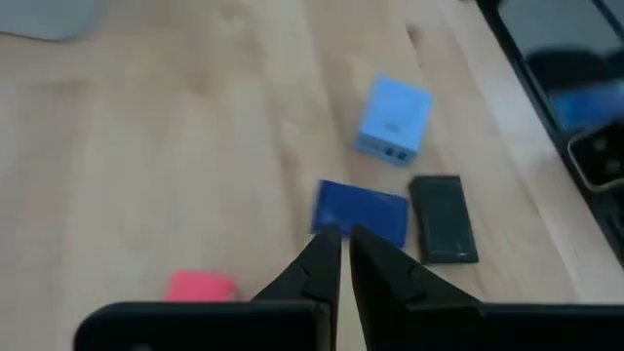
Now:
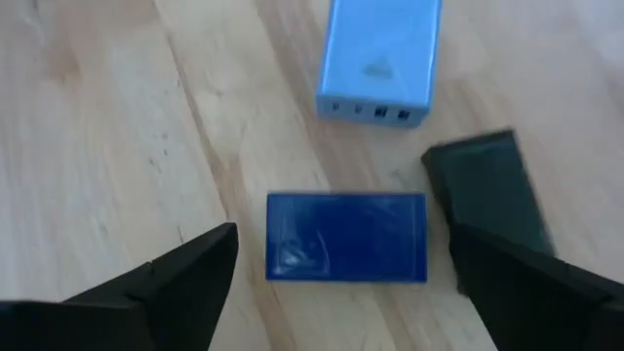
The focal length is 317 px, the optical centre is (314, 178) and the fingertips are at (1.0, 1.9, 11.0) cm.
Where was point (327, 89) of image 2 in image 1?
[364, 130]
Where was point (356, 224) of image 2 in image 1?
[368, 205]
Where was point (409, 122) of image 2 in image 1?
[404, 161]
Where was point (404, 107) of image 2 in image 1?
[403, 150]
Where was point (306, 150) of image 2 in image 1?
[340, 163]
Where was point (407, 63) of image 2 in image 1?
[408, 128]
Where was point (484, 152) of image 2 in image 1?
[443, 184]
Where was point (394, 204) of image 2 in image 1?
[391, 200]
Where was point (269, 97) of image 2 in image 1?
[324, 131]
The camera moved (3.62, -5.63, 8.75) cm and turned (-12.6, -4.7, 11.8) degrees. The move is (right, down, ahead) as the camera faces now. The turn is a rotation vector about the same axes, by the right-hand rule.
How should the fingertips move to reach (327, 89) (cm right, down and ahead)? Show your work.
Same point in image 1: (364, 130)
Lens distortion: small
Without the rotation = (364, 130) rotated by (12.6, 4.7, -11.8) degrees = (376, 41)
Shift in x = 376 - 327 = 49 px
Pixels from centre = 376 - 314 = 62 px
Depth = (focal length * move right - pixels from centre * move ahead) / shift = (317 * 3.62 - 62 * 8.75) / 49 = (1147.54 - 542.5) / 49 = 605.04 / 49 = 12.3 cm
Right of the camera = (x - centre x) * depth / focal length = (327 - 314) * 12.3 / 317 = 0.5 cm
Down from the camera = (y - centre y) * depth / focal length = (89 - 178) * 12.3 / 317 = -3.5 cm
From the fingertips = (right, down, depth) - fingertips = (0.5, -3.5, 12.3) - (1.0, 1.9, 11.0) = (-0.5, -5.4, 1.3) cm
Is that point where the fingertips would close? no
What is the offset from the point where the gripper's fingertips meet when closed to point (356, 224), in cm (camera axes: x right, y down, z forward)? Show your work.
Same point in image 1: (368, 205)
Lens distortion: small
Without the rotation = (368, 205) rotated by (12.6, 4.7, -11.8) degrees = (393, 121)
Shift in y = 121 - 224 = -103 px
Pixels from centre = 121 - 178 = -57 px
Depth = (focal length * move down - pixels from centre * move ahead) / shift = (317 * (-5.63) - (-57) * 8.75) / (-103) = (-1784.71 - (-498.75)) / (-103) = -1285.96 / (-103) = 12.5 cm
Right of the camera = (x - centre x) * depth / focal length = (356 - 314) * 12.5 / 317 = 1.7 cm
Down from the camera = (y - centre y) * depth / focal length = (224 - 178) * 12.5 / 317 = 1.8 cm
From the fingertips = (right, down, depth) - fingertips = (1.7, 1.8, 12.5) - (1.0, 1.9, 11.0) = (0.7, -0.1, 1.5) cm
Is that point where the fingertips would close? maybe
